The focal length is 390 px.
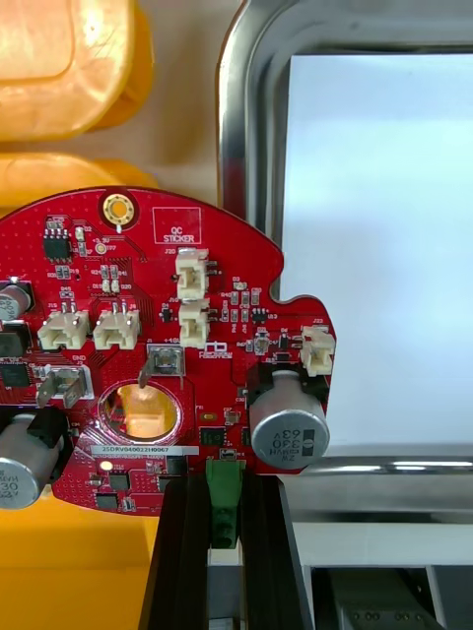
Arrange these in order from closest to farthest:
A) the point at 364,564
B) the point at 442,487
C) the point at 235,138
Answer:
1. the point at 235,138
2. the point at 442,487
3. the point at 364,564

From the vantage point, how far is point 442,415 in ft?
0.735

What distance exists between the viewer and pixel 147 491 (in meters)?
0.109

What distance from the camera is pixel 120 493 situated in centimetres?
10.9

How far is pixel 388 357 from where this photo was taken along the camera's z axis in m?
0.208

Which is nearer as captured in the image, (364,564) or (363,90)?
(363,90)

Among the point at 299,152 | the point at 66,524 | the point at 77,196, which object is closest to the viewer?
the point at 77,196

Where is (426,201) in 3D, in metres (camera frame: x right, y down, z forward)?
(0.090, -0.047, 0.174)

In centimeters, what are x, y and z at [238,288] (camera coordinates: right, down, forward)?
(0.3, -0.4, 8.8)

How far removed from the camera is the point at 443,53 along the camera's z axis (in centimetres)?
15.1

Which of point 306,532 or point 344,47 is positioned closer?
point 344,47

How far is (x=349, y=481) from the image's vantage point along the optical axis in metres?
0.229

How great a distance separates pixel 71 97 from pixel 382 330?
172 millimetres

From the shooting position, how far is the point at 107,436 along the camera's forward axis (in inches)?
4.00

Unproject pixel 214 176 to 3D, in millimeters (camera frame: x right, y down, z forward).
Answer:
(-6, -58, 173)

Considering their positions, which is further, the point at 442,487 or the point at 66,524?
the point at 66,524

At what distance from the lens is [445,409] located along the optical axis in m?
0.222

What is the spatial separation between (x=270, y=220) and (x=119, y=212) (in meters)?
0.105

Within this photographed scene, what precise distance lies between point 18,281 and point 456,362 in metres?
0.214

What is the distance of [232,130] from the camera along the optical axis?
139 mm

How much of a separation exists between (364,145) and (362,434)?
0.162 meters

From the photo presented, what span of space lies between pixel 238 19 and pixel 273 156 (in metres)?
0.053

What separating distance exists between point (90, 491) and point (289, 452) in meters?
0.061
